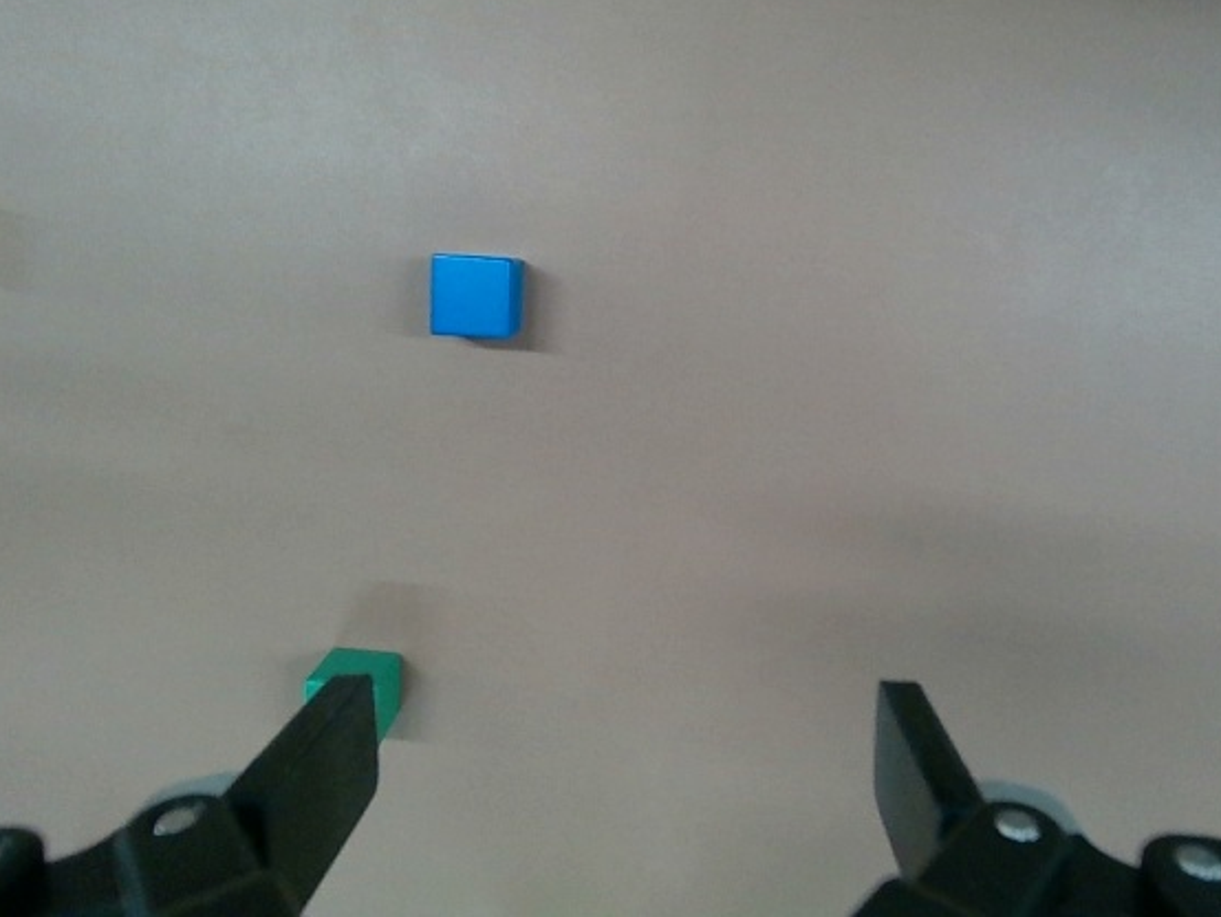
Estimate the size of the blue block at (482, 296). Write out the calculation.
Real size ≈ 5.5 cm
Opposite edges: (430, 296), (521, 296)
Size in the image = 521 − 430 = 91 px
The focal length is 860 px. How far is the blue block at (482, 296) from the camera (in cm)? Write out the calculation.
Depth = focal length × real size ÷ size in the image = 860 × 5.5 ÷ 91 = 52.0 cm
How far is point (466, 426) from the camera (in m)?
0.584
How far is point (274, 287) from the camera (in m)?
0.566
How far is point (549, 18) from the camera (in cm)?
54.7
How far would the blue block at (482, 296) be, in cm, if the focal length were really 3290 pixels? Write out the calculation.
Depth = focal length × real size ÷ size in the image = 3290 × 5.5 ÷ 91 = 198.8 cm
